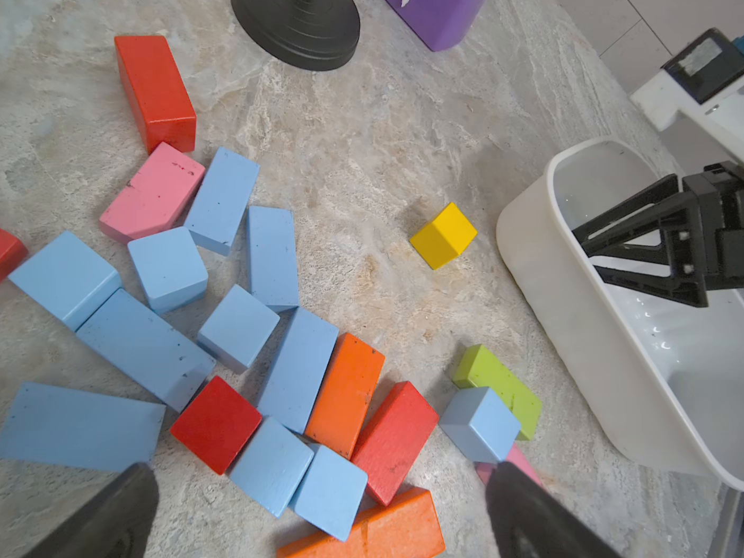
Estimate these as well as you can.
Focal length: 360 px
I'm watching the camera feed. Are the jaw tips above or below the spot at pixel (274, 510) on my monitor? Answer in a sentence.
The jaw tips appear above the spot at pixel (274, 510) in the photo.
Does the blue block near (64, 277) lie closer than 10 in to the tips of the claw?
yes
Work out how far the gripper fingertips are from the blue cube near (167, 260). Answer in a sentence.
The Euclidean distance from the gripper fingertips to the blue cube near (167, 260) is 5 in.
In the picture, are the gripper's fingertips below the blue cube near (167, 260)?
Yes.
